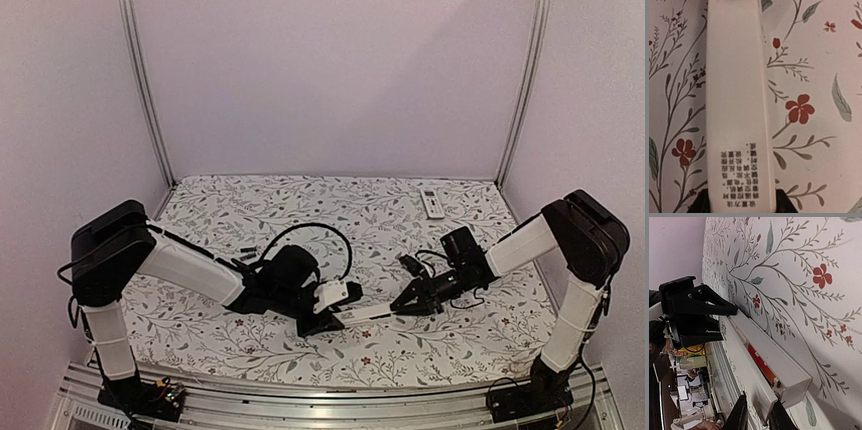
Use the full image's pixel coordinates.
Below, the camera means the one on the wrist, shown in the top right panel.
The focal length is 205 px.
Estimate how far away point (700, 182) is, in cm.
10.8
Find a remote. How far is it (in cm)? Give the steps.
Location: (735, 85)
Edges: (706, 111), (766, 108)
Size in the image = √((766 − 706)² + (111 − 108)²) = 60 px
True size ≈ 2.7 cm
Depth = focal length × true size / size in the image = 205 × 2.7 / 60 = 9.2 cm
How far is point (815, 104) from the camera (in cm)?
11.9
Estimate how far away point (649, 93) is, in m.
0.129
